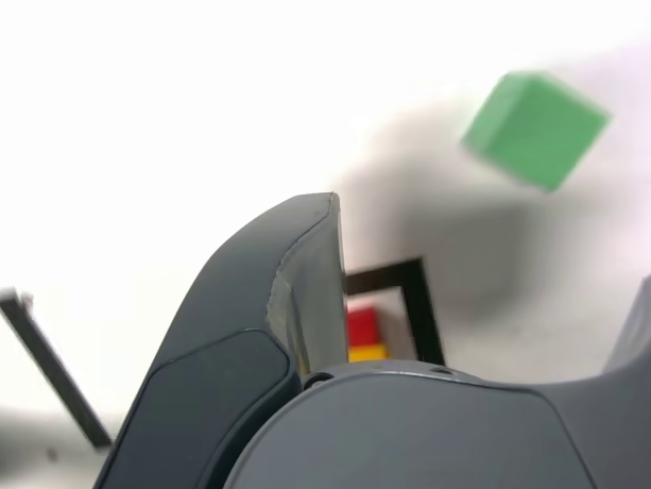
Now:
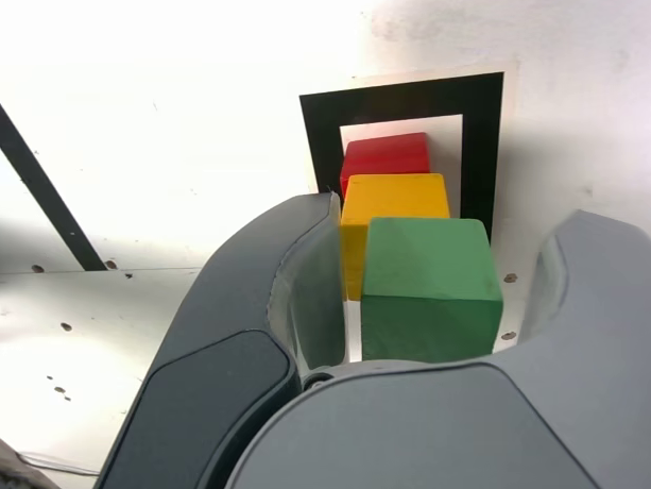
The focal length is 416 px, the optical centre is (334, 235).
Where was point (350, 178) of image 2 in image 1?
hidden
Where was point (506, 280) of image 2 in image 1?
hidden
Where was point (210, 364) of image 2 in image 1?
on the gripper
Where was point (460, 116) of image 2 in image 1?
[399, 287]
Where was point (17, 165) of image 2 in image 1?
[42, 362]
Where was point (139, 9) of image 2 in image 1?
[147, 243]
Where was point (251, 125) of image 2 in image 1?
hidden
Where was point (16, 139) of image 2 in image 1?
[44, 342]
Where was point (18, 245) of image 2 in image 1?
[34, 431]
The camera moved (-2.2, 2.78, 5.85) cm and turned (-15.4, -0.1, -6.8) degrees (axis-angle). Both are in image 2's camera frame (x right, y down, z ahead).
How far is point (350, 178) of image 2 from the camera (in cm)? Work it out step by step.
Same point in image 1: hidden, so can't triangulate
Depth ≈ 18.2 cm
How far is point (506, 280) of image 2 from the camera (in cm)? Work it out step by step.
Same point in image 1: hidden, so can't triangulate
Depth ≈ 26.1 cm
